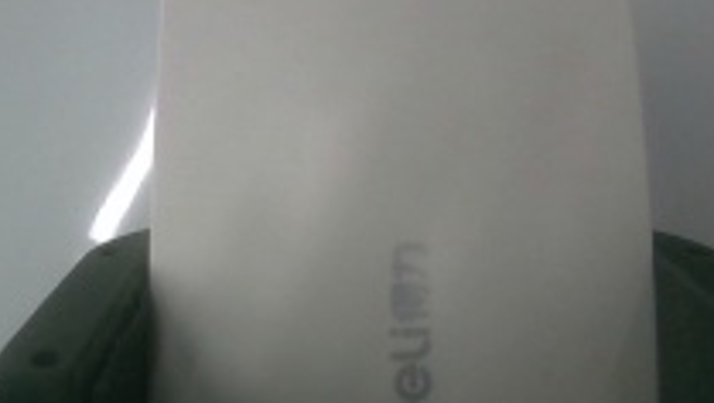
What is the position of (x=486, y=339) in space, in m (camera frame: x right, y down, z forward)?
(0.015, 0.016, 0.086)

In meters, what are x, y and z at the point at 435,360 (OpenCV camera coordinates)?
(0.009, 0.018, 0.086)

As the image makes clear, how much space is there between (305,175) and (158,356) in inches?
1.08

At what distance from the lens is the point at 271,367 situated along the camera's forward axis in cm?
8.5

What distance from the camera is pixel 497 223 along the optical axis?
3.51 inches

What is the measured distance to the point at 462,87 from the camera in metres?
0.093

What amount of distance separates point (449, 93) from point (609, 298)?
3.1cm

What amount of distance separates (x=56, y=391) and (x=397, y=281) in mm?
39

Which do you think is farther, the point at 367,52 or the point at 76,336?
the point at 367,52

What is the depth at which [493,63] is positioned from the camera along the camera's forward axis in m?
0.094

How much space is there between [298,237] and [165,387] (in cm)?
2.3

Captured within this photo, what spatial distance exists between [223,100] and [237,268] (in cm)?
2.1

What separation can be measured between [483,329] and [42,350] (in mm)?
48

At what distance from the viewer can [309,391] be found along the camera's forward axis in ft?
0.276

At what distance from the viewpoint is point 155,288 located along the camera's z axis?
86 millimetres

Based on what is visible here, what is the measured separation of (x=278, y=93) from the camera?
9.1 centimetres

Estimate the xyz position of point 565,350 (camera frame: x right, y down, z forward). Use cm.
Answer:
(2.4, 1.8, 8.8)

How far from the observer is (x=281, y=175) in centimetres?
8.9

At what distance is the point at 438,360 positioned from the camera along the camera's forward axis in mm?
86
